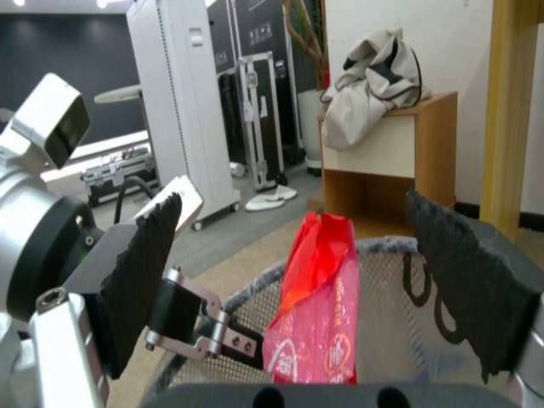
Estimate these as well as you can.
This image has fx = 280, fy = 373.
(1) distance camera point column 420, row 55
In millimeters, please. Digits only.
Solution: 1233
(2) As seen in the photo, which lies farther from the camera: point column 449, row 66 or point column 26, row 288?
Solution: point column 449, row 66
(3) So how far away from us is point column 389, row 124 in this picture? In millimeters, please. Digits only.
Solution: 868
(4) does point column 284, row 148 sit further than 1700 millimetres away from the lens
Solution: yep
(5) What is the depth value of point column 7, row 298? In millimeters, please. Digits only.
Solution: 171
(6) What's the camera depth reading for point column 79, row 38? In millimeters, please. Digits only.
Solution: 5358
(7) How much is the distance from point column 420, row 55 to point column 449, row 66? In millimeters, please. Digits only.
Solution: 128
